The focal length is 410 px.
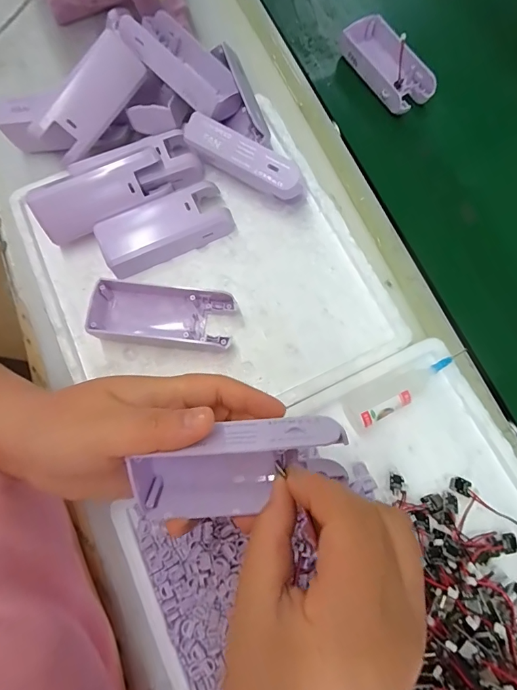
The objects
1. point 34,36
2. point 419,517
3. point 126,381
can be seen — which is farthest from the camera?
point 34,36

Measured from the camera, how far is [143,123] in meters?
0.354

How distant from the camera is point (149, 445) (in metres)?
0.196

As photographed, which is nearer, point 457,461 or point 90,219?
point 457,461

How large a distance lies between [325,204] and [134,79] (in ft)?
0.628

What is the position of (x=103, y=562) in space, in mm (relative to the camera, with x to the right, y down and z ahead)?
(-112, 157, 301)

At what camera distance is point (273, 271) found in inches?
13.44

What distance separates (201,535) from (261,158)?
28.3cm

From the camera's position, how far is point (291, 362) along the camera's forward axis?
321 millimetres

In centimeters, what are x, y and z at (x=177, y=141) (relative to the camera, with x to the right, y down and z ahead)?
(-7.1, -18.0, 35.4)

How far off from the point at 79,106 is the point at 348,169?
24.2 cm

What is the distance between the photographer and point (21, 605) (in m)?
0.206

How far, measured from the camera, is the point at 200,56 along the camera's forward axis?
1.138 ft

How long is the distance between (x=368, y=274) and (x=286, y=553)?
22.9cm

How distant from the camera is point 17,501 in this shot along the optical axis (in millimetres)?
245

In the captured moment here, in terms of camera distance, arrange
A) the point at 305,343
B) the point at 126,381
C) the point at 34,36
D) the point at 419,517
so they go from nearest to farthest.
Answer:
the point at 126,381
the point at 419,517
the point at 305,343
the point at 34,36

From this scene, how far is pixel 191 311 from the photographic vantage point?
32.9cm

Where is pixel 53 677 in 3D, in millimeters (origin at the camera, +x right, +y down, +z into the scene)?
(-97, 157, 199)

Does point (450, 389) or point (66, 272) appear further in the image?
point (66, 272)

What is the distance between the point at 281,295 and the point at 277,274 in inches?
0.74

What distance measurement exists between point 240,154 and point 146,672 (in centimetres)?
38.2

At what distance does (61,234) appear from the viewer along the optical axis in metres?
0.333

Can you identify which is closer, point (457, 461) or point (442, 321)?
point (457, 461)
